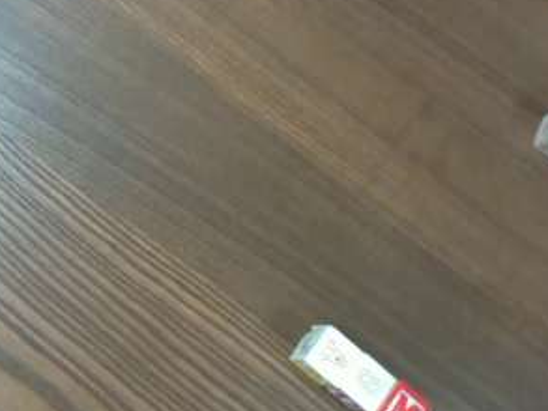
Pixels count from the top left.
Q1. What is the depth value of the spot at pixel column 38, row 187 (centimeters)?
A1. 38.3 cm

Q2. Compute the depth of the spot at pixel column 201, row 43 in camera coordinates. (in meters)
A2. 0.448 m

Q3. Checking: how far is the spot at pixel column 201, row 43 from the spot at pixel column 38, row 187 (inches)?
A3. 6.3 in

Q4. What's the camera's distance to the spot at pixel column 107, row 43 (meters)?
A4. 0.421 m

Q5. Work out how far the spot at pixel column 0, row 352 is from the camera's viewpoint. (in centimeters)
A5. 35.3 cm

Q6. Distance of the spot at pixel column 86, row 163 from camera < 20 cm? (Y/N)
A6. N

